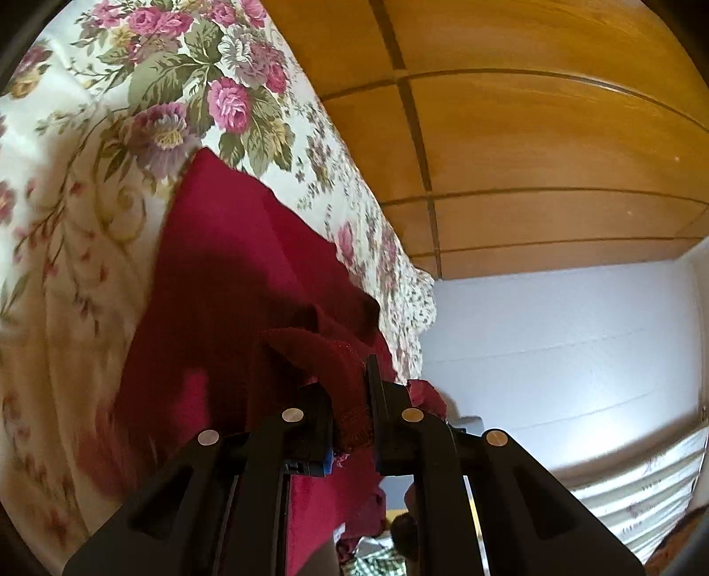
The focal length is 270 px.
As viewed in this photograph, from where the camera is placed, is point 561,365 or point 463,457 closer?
point 463,457

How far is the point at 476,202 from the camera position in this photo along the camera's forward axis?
2.293 ft

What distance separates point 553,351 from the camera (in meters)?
1.108

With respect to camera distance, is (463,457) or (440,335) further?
(440,335)

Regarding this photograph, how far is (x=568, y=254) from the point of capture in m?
0.993

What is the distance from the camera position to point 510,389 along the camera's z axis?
1147 millimetres

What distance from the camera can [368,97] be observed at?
39.1cm

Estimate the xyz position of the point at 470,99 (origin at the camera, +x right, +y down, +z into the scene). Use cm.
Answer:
(21.2, -36.0, 37.2)

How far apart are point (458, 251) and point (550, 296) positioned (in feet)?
2.162

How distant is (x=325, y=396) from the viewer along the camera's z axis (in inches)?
3.58

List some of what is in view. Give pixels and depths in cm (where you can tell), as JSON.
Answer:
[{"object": "white wall", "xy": [576, 355], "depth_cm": 105.3}, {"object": "small dark red knit garment", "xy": [231, 284], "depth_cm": 15.3}, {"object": "floral bedspread", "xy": [89, 133]}]

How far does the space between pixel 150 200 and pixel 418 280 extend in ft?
3.622

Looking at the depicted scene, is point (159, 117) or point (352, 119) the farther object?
point (352, 119)

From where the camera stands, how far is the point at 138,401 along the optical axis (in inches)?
3.34

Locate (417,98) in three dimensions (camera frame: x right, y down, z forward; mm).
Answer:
(113, -354, 386)

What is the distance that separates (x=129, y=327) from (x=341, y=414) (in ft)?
0.353

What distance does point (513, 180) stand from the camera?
0.580 metres

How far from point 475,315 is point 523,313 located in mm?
264
